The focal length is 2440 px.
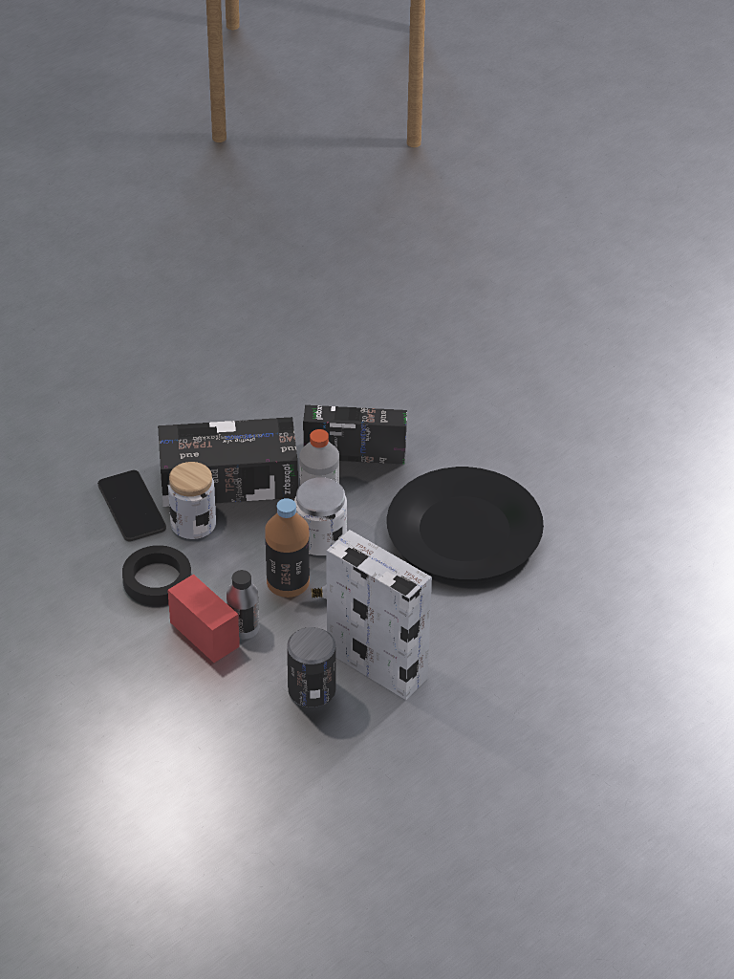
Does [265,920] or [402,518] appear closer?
[265,920]

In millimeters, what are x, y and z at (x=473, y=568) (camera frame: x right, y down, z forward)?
(172, 128, 3952)

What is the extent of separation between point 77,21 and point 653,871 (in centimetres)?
236.1

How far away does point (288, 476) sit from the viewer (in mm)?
4038

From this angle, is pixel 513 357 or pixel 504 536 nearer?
pixel 504 536

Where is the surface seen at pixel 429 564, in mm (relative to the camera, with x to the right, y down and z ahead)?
(101, 121, 3952)

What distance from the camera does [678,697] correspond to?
3.779 metres

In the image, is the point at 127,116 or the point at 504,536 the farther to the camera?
the point at 127,116

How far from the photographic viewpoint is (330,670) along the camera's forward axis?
3.712 metres

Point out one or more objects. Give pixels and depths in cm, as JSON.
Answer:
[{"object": "phone", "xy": [131, 506], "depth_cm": 404.8}]

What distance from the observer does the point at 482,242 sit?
179.19 inches

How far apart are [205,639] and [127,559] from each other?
0.752 ft

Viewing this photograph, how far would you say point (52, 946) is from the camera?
3447mm

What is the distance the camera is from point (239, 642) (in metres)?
3.837

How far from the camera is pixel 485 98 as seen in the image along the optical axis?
191.61 inches

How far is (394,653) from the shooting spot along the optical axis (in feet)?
12.187

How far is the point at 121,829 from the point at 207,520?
605 millimetres

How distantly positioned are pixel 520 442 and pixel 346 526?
383 millimetres
